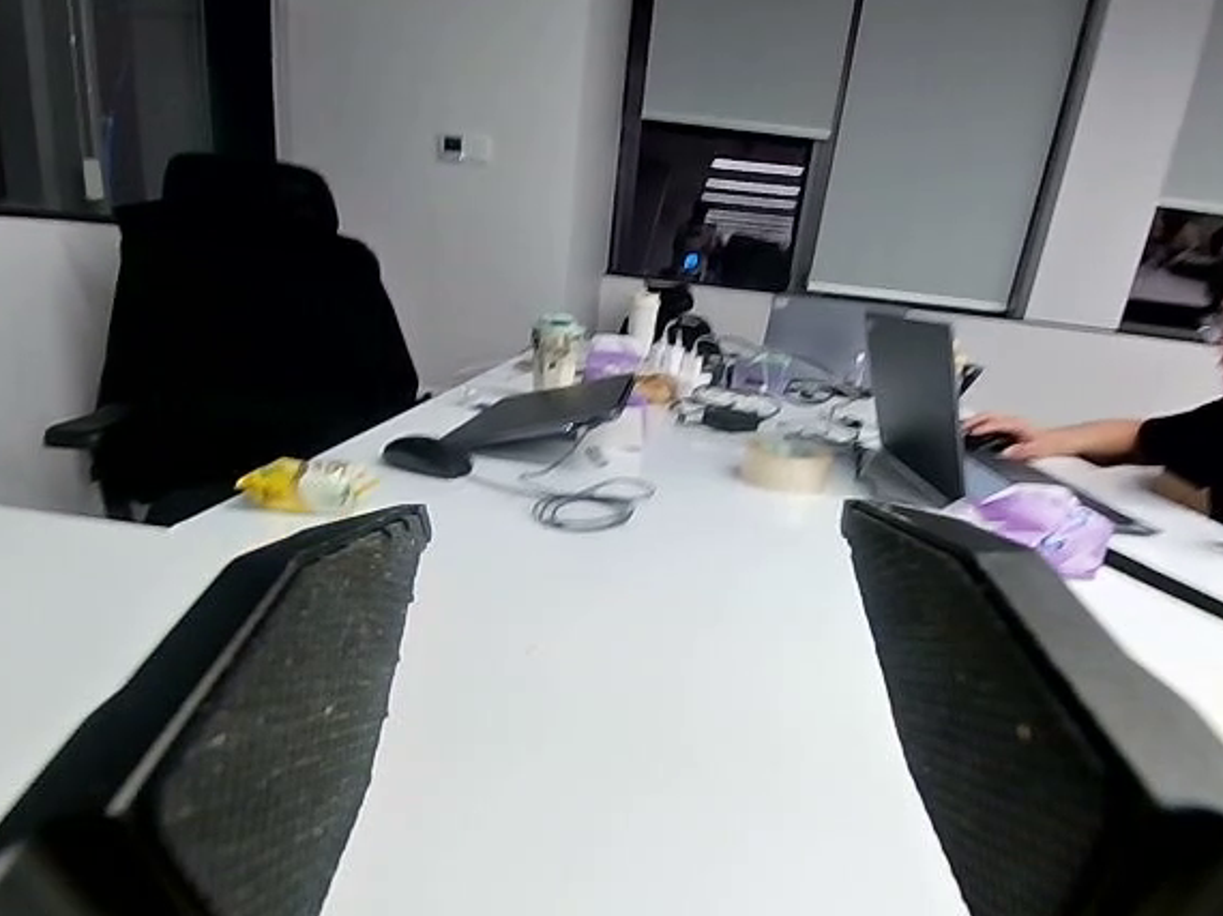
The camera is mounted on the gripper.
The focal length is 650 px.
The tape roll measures 10.6 centimetres across.
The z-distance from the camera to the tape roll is 79.0 centimetres.
